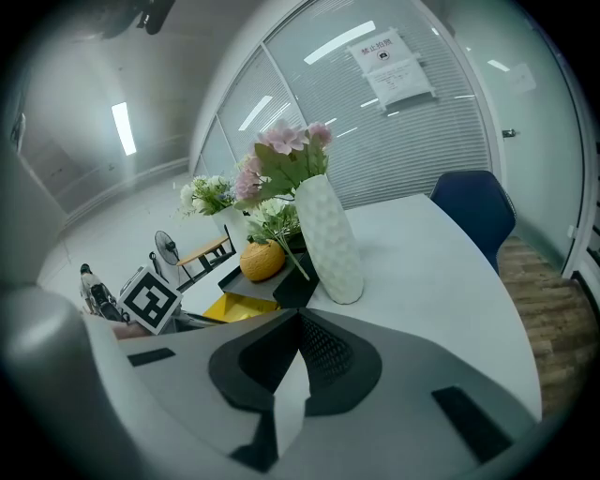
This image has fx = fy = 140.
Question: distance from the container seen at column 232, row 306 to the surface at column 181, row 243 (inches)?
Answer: ~146 in

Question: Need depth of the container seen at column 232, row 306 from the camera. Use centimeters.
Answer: ~32 cm

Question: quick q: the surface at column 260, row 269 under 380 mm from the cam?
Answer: yes

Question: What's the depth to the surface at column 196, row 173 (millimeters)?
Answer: ~2739 mm

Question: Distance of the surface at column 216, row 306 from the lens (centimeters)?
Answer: ~29 cm

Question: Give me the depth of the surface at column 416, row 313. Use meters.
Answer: ~0.15 m

